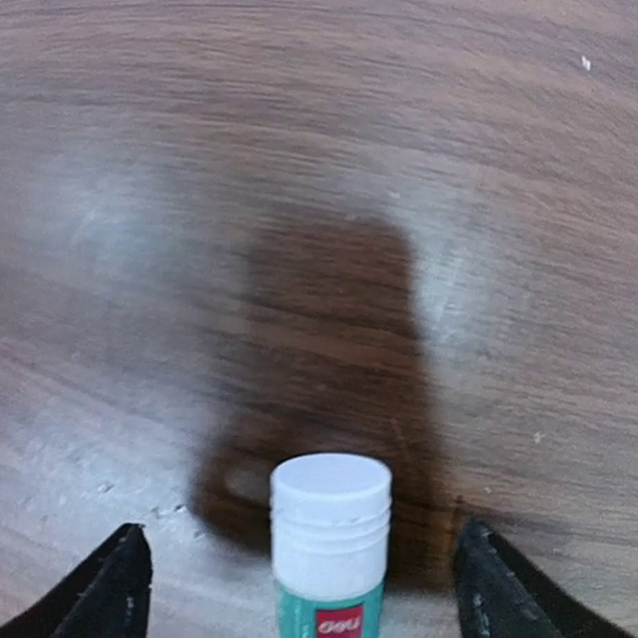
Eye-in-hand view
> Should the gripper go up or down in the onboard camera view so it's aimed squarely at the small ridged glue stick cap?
up
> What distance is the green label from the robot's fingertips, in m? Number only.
0.015
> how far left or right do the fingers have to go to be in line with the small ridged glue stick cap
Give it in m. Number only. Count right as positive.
+0.004
